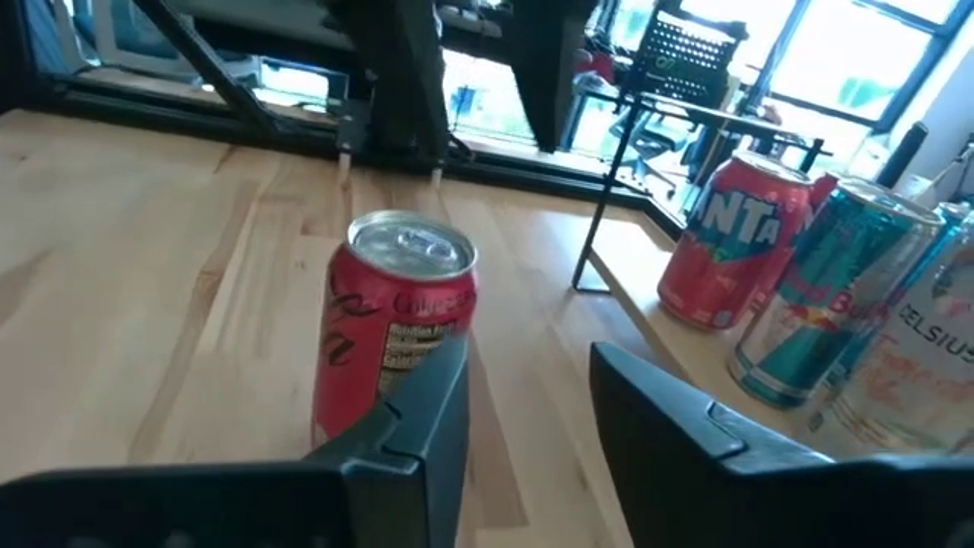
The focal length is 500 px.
In this picture, how far from the camera is the red soda can at (x=752, y=213)? I need it in mm.
=> 318mm.
In which direction and by how much should the end effector translate sideways to align with the red soda can at (x=752, y=213)? I need it in mm.
=> Right: 153mm.
